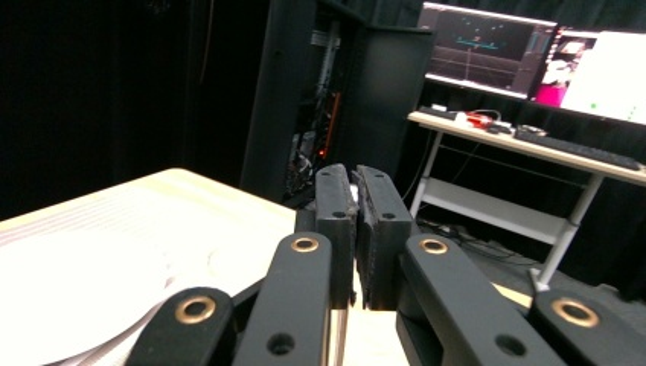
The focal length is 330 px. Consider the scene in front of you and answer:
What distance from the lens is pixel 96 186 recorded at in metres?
1.35

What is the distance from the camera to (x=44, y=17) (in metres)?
1.04

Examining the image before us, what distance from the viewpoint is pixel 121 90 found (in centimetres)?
130.7

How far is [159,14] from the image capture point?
1.32 metres

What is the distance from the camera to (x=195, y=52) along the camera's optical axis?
1376 mm

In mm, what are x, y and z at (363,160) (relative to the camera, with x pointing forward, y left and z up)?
(1898, -237, 127)

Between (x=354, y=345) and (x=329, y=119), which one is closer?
(x=354, y=345)

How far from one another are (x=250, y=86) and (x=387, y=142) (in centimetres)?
73.9

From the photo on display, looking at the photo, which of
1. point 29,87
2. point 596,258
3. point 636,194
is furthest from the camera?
point 596,258

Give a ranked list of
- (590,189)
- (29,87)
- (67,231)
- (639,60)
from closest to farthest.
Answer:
(67,231)
(29,87)
(639,60)
(590,189)

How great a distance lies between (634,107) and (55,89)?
2197 mm

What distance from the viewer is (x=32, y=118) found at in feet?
3.59

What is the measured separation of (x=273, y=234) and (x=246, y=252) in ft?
0.23

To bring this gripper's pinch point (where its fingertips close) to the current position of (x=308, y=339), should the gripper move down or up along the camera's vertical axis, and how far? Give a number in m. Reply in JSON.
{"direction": "down", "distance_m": 0.017}

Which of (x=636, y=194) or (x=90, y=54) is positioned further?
(x=636, y=194)

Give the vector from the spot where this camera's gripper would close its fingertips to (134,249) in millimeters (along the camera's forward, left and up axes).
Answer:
(310, 249, -78)

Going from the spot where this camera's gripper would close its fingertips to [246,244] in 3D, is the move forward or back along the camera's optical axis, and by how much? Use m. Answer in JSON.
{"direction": "forward", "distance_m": 0.392}

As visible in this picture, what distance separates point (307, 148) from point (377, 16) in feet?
2.88

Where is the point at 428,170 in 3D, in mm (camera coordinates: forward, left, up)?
(1774, -573, 70)

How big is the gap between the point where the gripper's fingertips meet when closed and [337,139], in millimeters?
2012

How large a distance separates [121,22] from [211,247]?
1.18 meters

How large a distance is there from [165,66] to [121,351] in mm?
1377

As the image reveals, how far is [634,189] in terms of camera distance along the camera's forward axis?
5.335 feet

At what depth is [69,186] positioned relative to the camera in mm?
1265

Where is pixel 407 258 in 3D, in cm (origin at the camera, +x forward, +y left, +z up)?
(7.3, -1.9, -1.7)

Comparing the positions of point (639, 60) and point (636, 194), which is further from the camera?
point (636, 194)

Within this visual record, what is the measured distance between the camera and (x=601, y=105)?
140.4cm
